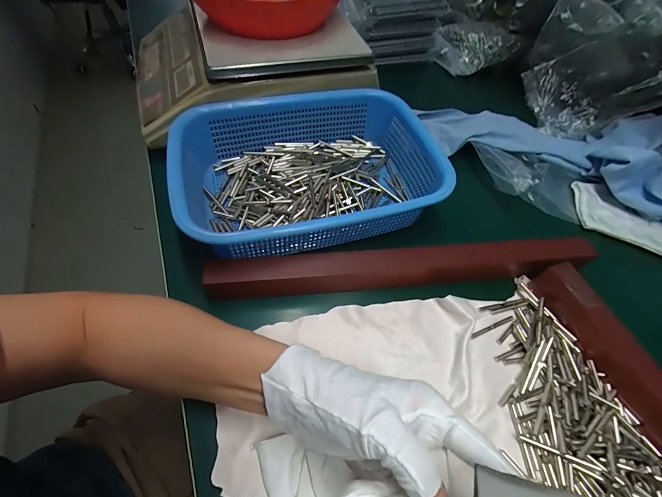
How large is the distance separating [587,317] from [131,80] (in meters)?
2.020

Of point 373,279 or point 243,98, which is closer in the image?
point 373,279

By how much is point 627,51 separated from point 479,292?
1.577ft

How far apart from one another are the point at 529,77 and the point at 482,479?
0.594m

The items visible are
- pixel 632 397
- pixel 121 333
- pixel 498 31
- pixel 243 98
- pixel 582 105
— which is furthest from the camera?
pixel 498 31

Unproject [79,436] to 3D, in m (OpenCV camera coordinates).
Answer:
(-0.318, 0.237, 0.384)

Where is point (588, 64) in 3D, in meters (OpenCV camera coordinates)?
(0.404, -0.288, 0.478)

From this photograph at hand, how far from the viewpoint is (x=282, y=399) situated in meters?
0.184

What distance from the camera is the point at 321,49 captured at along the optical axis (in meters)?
0.369

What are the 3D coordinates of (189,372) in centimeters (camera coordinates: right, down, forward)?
(-10.0, 8.8, 21.6)

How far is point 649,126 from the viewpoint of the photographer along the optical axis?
38.0 centimetres

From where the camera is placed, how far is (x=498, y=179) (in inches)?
15.76

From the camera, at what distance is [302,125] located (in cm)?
40.6

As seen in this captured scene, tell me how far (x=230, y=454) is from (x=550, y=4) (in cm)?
79.7

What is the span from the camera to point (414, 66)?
597 mm

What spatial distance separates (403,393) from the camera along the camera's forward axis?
179 millimetres

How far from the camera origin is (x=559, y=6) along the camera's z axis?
50.6 cm

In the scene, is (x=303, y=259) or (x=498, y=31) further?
(x=498, y=31)

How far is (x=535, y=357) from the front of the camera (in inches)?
10.99

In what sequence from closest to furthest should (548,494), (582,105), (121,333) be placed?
(548,494) → (121,333) → (582,105)

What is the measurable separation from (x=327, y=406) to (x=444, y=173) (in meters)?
0.257

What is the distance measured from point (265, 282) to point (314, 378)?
0.117 m

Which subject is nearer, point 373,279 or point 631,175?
point 373,279
